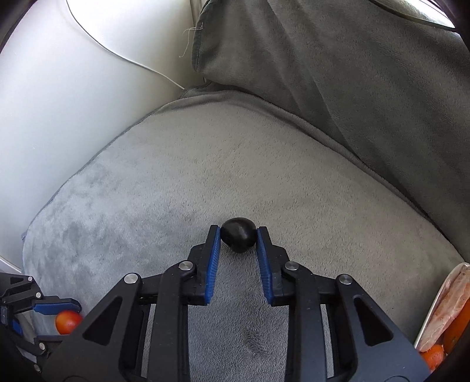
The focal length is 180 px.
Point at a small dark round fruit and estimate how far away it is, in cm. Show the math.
Location: (238, 235)
Edges: (227, 220), (252, 246)
Size in the image = sqrt((252 - 227)**2 + (246 - 220)**2) = 36 px
Actual size ~ 2.5 cm
Distance = focal length * actual size / size in the image = 180 * 2.5 / 36 = 12.5 cm
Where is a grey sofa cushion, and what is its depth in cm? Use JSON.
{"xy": [211, 158], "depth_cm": 18.5}
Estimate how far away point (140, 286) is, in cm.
6.3
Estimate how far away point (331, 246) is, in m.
0.12
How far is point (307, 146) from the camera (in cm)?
18.6
